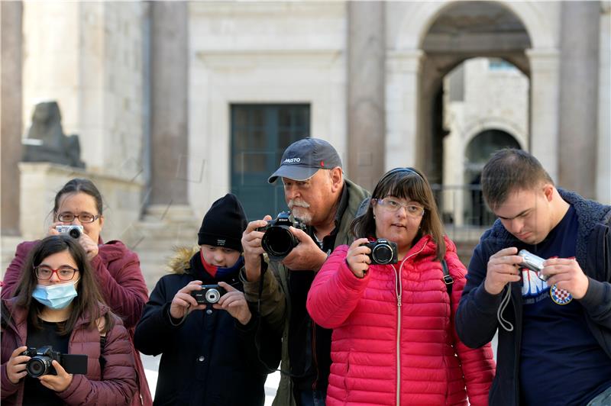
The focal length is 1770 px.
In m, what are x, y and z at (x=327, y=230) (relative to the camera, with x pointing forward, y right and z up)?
(8.70, 0.11, -0.13)

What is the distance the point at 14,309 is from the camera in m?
8.37

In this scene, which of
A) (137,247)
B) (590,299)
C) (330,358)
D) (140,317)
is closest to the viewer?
(590,299)

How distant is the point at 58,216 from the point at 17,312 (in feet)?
5.48

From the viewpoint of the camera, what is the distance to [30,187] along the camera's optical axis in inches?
1105

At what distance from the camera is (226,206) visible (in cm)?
908

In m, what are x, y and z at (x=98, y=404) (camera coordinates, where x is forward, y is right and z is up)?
(8.28, -0.97, -0.94)

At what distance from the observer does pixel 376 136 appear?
3231 centimetres

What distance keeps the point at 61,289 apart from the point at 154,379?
7611mm

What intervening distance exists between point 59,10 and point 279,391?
24.9 metres

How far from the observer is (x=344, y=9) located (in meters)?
32.7

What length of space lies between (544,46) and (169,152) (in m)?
7.38

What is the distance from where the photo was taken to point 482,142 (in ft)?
257

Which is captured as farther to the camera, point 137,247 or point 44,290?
point 137,247

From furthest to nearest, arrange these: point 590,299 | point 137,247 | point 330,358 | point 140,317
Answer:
1. point 137,247
2. point 140,317
3. point 330,358
4. point 590,299

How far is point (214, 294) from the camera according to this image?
323 inches

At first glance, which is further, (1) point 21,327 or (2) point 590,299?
(1) point 21,327

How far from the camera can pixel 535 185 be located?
698 cm

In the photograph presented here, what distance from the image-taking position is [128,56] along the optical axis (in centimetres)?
3369

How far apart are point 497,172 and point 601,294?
674mm

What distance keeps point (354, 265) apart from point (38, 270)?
6.89ft

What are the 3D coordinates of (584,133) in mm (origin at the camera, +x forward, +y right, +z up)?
(31547, 4978, 1246)

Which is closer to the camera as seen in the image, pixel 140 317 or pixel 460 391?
pixel 460 391
